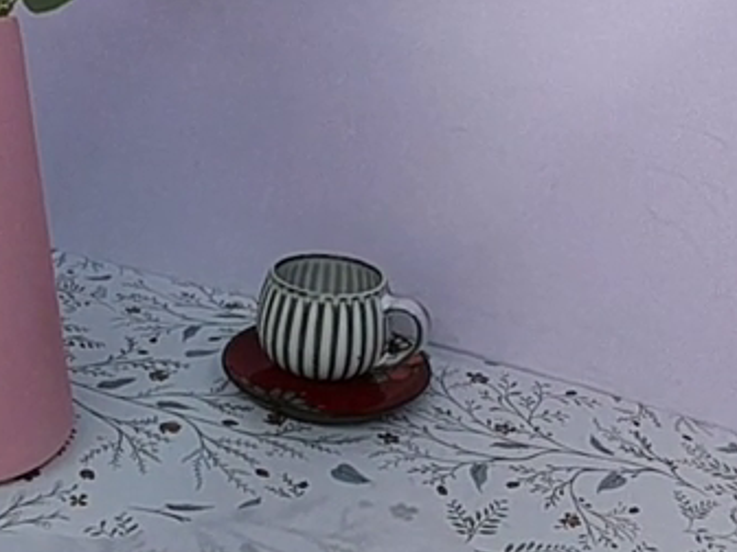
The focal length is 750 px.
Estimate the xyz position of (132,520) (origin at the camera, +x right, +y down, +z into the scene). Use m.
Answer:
(-0.133, 0.139, 0.393)

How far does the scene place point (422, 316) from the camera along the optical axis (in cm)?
53.6

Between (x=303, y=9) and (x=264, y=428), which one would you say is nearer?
(x=264, y=428)

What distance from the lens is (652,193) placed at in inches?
21.38

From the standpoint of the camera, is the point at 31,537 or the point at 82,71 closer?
the point at 31,537

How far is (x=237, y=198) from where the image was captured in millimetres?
681

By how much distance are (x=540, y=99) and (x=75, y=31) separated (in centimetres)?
45.6

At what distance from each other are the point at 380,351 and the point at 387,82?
0.720 ft

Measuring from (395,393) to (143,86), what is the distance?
385mm

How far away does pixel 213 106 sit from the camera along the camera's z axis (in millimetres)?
661

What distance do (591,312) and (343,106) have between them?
26.2 centimetres

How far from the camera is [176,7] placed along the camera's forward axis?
0.642 meters

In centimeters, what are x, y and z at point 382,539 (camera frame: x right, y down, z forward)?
(1.0, 14.9, 40.7)

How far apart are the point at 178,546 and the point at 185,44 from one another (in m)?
0.458

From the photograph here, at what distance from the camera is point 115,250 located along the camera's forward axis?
2.482ft

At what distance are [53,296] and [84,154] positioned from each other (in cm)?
36.0

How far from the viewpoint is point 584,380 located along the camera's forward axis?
0.609 m

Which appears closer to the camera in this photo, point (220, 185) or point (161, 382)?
point (161, 382)

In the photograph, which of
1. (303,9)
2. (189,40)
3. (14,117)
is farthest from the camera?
(189,40)

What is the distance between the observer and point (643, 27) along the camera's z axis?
1.672ft

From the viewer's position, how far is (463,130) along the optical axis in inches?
23.04

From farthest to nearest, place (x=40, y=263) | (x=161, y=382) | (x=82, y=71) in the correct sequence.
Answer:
(x=82, y=71), (x=161, y=382), (x=40, y=263)

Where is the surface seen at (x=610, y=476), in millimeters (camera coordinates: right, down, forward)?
(172, 134, 490)
